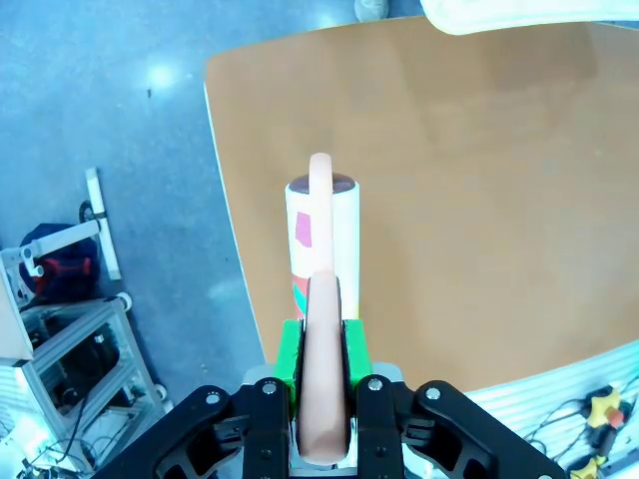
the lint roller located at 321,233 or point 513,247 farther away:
point 513,247
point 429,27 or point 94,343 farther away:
point 94,343
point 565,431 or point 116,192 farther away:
point 116,192
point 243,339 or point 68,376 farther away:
point 243,339
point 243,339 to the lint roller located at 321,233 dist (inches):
55.3
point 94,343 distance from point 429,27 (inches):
59.9
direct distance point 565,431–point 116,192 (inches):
69.3
